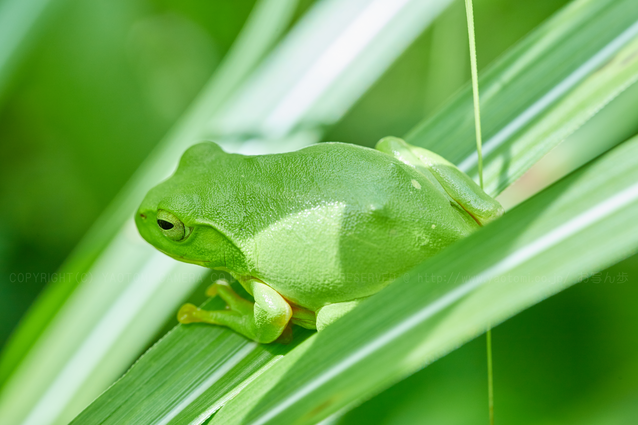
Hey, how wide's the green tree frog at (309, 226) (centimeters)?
approx. 1.8 centimeters
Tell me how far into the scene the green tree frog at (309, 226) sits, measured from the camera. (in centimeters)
approx. 5.0 centimeters
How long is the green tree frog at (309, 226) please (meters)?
approx. 0.035 meters
